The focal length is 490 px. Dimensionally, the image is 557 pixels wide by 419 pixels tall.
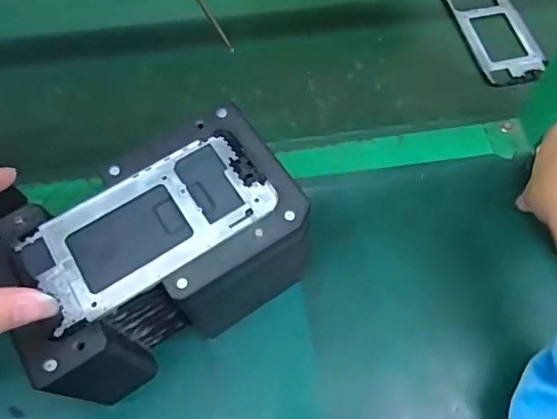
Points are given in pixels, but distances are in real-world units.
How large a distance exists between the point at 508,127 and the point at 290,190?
27.3 cm

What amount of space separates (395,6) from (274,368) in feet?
1.426

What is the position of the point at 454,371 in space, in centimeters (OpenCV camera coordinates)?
(14.0, 12.8, 39.0)

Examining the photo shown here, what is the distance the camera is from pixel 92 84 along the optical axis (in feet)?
1.798

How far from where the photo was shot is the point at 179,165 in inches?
13.42

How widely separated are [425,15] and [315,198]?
0.958 ft

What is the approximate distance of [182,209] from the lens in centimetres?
32.6

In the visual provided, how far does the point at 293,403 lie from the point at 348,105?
29.5 cm

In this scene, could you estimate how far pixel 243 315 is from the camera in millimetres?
401

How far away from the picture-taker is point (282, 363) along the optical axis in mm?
391

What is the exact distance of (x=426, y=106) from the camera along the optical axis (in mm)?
509

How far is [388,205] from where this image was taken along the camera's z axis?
44.2 cm

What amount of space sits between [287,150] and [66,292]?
0.806ft

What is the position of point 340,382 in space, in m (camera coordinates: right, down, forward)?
(0.048, 0.135, 0.389)

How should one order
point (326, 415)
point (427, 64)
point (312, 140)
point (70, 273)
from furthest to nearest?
1. point (427, 64)
2. point (312, 140)
3. point (326, 415)
4. point (70, 273)

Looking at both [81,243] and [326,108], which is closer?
[81,243]

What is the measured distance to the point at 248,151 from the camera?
0.337 meters

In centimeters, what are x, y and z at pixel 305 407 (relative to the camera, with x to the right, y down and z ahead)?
(2.1, 15.1, 38.2)

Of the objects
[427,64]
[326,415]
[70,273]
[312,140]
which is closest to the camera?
[70,273]

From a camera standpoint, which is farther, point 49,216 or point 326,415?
point 326,415

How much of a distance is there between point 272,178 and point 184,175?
60 mm

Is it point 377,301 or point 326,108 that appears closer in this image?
point 377,301

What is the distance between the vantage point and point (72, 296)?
30.3 cm
